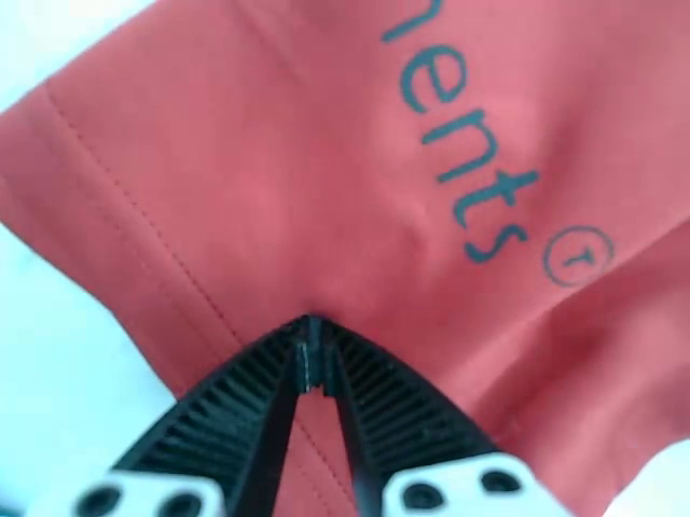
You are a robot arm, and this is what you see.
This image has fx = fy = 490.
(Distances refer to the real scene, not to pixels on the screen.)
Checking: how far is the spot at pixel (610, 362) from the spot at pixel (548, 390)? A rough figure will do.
2 cm
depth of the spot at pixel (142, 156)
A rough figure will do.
11 cm
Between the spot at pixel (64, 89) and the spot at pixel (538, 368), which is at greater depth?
the spot at pixel (538, 368)
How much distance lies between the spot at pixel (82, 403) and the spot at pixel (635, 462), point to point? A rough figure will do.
15 cm
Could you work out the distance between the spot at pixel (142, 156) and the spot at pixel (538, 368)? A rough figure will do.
12 cm
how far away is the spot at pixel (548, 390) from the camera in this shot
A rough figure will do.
13 cm
